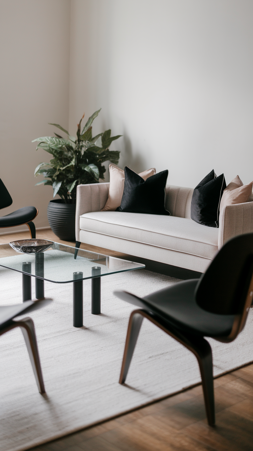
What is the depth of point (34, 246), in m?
3.08
